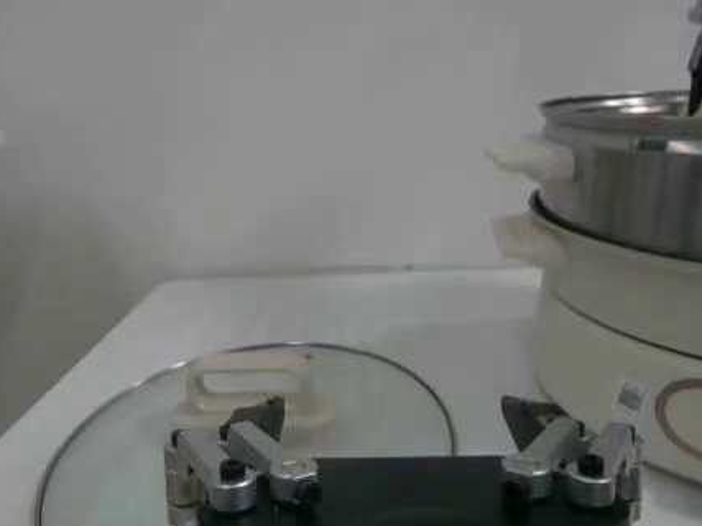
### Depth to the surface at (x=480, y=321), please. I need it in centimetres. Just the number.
55.9

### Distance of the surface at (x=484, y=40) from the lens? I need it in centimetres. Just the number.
62.0

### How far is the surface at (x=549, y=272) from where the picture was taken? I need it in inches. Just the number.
14.6

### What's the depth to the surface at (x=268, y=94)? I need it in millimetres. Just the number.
655

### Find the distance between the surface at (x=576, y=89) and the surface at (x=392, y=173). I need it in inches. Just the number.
9.2

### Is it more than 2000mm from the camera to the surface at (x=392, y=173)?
No.

